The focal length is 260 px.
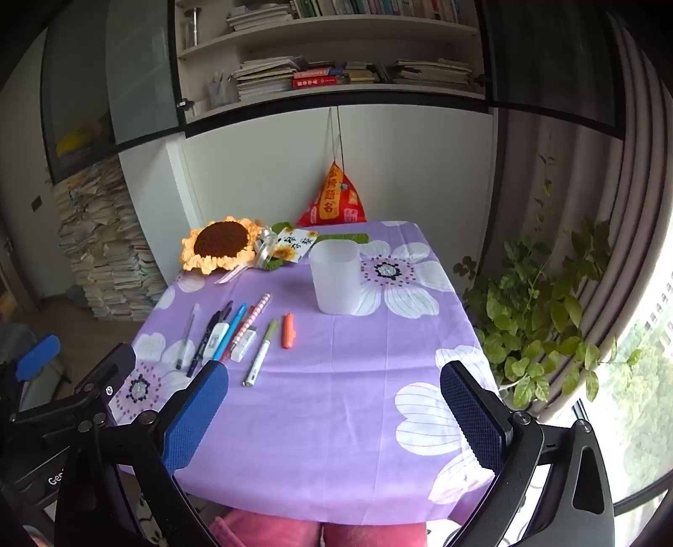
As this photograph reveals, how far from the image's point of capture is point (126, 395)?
0.925 feet

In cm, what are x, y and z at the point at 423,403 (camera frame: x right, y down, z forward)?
(10.3, 13.3, 26.6)

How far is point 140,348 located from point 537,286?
2.764ft

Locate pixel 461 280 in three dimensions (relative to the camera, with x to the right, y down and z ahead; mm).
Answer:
(539, -31, 1005)

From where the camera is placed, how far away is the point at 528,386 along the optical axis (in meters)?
0.39

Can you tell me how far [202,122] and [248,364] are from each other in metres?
0.78

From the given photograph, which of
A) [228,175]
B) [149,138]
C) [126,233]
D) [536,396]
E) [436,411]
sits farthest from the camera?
[126,233]

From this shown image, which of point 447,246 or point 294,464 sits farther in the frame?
point 447,246

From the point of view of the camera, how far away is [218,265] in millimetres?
485

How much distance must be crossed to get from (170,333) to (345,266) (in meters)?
0.33

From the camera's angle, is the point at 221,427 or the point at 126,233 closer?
the point at 221,427

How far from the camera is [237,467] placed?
0.22 meters

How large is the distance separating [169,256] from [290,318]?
754 millimetres

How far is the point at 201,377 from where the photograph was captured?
9.2 centimetres

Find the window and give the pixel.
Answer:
(643, 378)

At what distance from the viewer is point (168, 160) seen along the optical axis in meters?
0.63

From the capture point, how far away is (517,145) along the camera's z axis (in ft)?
2.02

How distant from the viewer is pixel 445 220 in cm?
84.5
